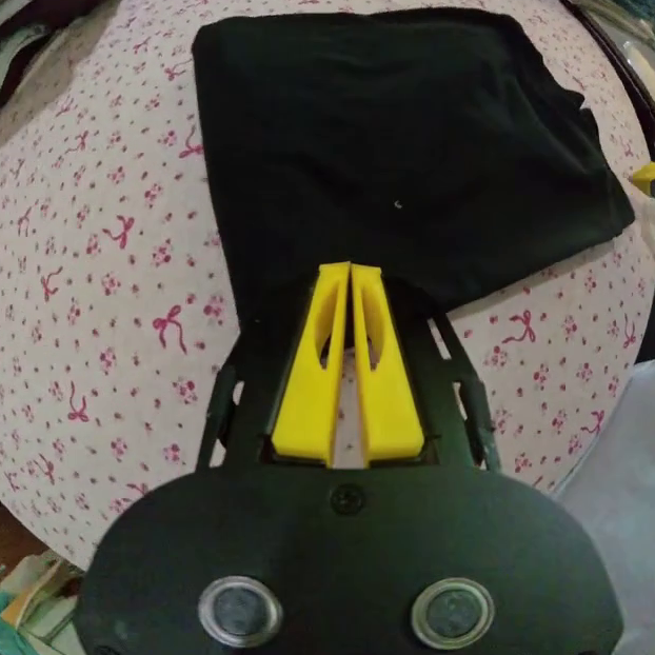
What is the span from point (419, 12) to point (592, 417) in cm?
49.0

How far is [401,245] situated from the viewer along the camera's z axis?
0.668ft

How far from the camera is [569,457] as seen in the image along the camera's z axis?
0.212 m

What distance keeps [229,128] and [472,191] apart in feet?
0.704

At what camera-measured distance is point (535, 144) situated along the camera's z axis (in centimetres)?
20.3

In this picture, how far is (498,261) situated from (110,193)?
347mm

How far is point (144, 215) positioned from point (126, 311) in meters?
0.082

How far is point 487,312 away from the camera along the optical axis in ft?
0.699

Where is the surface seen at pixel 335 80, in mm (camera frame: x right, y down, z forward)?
(3, -225, 210)

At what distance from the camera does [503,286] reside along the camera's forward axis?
0.208 metres

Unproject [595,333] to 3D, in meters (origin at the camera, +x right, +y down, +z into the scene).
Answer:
(0.255, 0.019, 0.213)

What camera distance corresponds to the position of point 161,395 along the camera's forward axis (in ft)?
0.694

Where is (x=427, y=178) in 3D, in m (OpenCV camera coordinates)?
(0.079, -0.116, 0.205)

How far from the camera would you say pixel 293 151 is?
207 millimetres

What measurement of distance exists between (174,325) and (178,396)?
5.4 centimetres

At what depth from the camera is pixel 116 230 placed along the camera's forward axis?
21.4 cm

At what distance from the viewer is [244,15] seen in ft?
0.717

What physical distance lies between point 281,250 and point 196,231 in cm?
7.5
